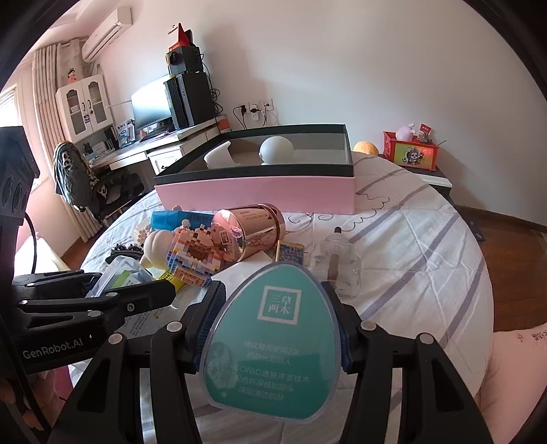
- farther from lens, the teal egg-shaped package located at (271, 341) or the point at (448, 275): point at (448, 275)
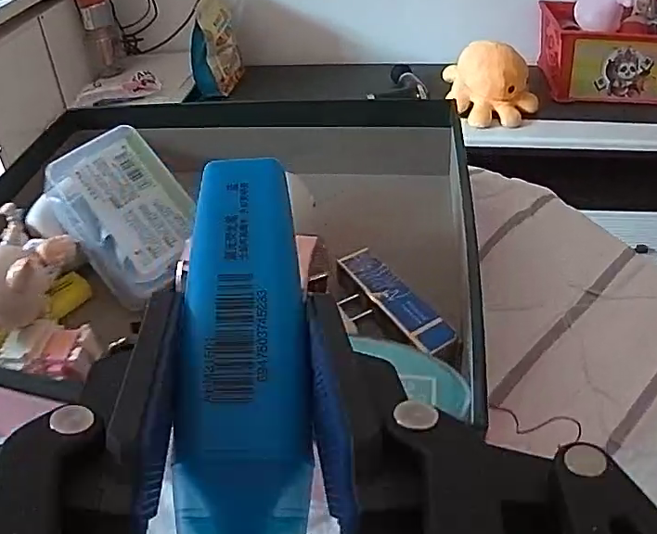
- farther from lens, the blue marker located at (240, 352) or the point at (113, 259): point at (113, 259)
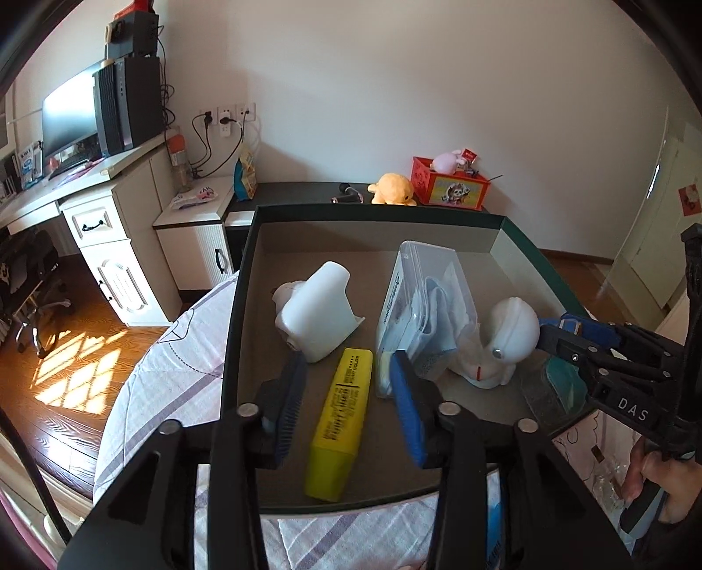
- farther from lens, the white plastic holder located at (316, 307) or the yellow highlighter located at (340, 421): white plastic holder
